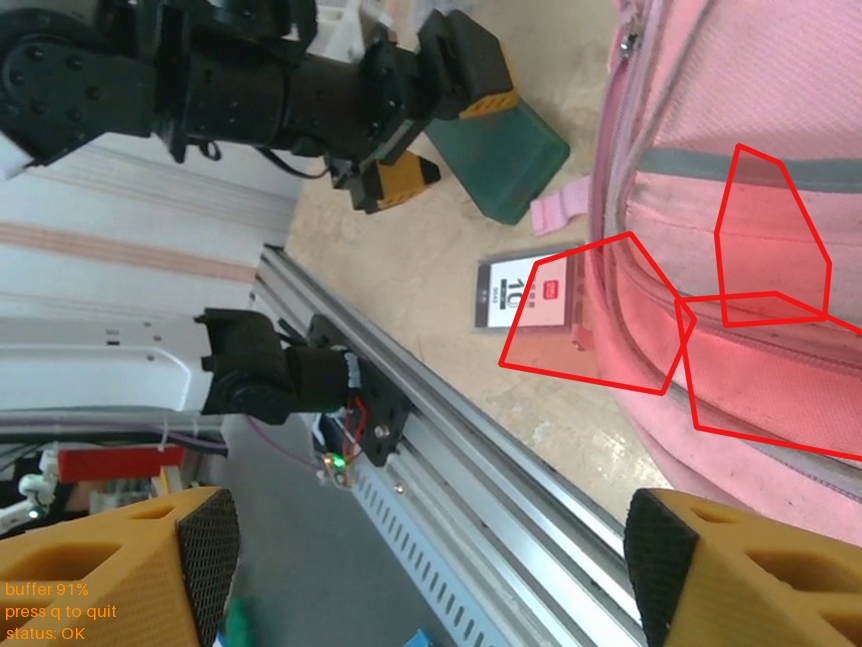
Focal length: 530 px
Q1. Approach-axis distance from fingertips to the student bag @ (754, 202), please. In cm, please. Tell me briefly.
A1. Roughly 10.3 centimeters ahead of the tips.

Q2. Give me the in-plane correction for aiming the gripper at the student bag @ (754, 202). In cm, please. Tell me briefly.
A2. 10.5 centimeters right and 2.9 centimeters up, roughly.

